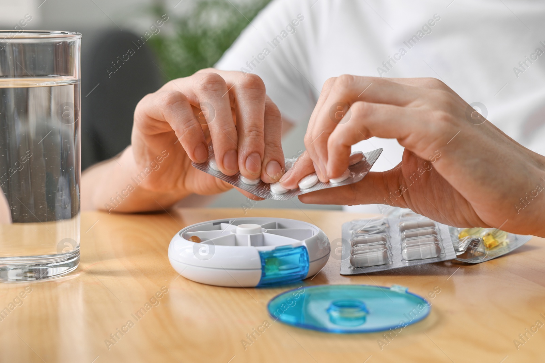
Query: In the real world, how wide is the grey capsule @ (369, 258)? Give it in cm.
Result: 0.9cm
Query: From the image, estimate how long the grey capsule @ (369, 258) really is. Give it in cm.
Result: 2.2cm
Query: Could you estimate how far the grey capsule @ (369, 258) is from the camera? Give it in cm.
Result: 41.9cm
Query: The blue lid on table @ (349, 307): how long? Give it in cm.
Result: 8.0cm
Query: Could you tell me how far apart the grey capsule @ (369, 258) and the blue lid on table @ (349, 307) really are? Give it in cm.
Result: 7.0cm
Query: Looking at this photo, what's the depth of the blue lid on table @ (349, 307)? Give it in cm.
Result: 35.4cm
